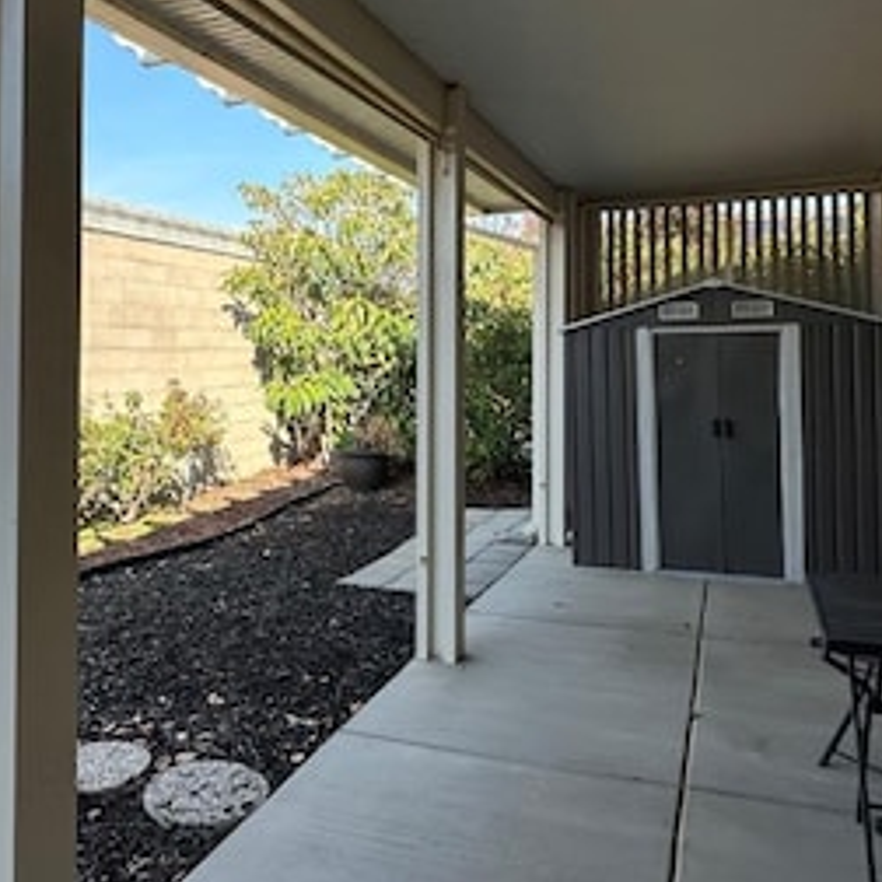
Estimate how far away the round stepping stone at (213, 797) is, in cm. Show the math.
Edge pixels: (141, 793), (269, 792)
True span ~ 40.2 cm
Apparent span = sqrt((269 - 141)**2 + (793 - 792)**2) = 128 px
Focal length ~ 920 px
Distance from the camera = focal length * true span / apparent span = 920 * 40.2 / 128 = 288.9 cm
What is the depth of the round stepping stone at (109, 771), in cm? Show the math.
Edge pixels: (76, 764), (152, 764)
True span ~ 25.6 cm
Apparent span = 152 - 76 = 76 px
Distance from the camera = focal length * true span / apparent span = 920 * 25.6 / 76 = 309.9 cm
